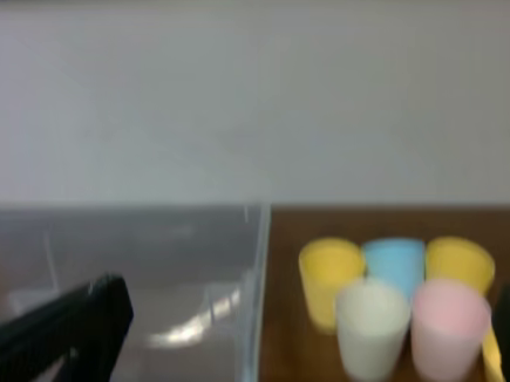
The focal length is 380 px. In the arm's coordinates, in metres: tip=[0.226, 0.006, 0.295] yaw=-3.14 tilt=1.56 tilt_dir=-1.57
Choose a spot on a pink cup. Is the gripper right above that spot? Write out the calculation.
Pink cup: at (451, 322)
Where the gripper would land: below the image
Offset right in the image ≈ 0.127 m
Offset up in the image ≈ 0.210 m
Image right, in the arm's axes = (cos(yaw), sin(yaw)) = (cos(-3.14), sin(-3.14)) = (-1.000, -0.002)
Image up, in the arm's axes = (-sin(yaw), cos(yaw)) = (0.002, -1.000)
Move = offset right · image right + offset up · image up = 0.127 · (-1.000, -0.002) + 0.210 · (0.002, -1.000) = (-0.127, -0.210) m
Goal = tip + move = (0.226, 0.006) + (-0.127, -0.210) = (0.099, -0.204) m
Length of the move = √((-0.127)² + (-0.210)²) = 0.245 m
Lined up (within 0.02 m)? 0.245 ≥ 0.02, so no
